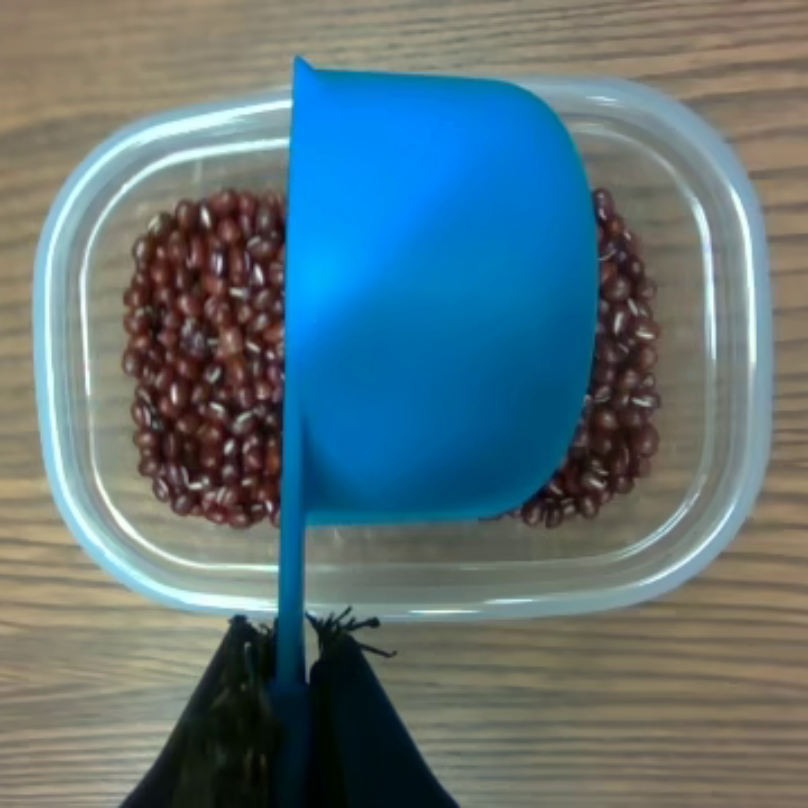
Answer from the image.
The bowl seen at [447, 586] appears at a camera distance of 17.0 cm.
To grasp the bowl seen at [447, 586], the jaws have to slide right.
